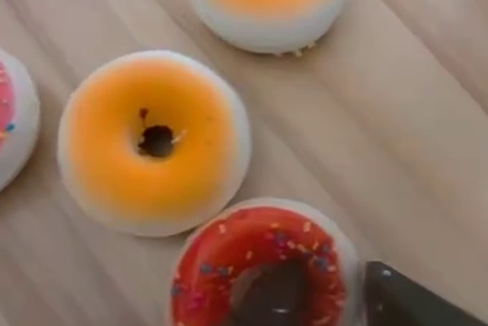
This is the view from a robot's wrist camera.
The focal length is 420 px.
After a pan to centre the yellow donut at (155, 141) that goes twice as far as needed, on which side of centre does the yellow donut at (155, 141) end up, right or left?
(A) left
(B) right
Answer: B
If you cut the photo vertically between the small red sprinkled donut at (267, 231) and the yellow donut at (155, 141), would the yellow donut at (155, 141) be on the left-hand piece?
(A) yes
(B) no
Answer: A
